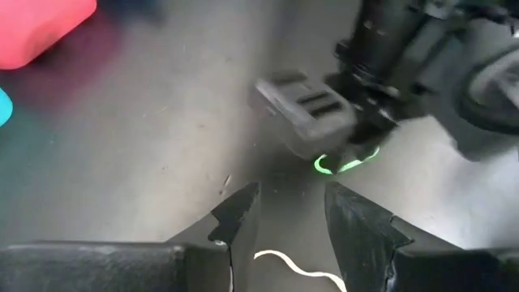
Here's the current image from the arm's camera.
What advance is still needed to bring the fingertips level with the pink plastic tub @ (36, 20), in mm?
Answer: 138 millimeters
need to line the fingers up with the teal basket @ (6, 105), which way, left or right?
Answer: Left
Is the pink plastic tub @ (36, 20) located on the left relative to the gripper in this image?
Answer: Yes
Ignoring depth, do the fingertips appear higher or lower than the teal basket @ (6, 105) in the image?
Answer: Lower
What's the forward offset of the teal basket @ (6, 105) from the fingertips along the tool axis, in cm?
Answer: 10.5 centimeters
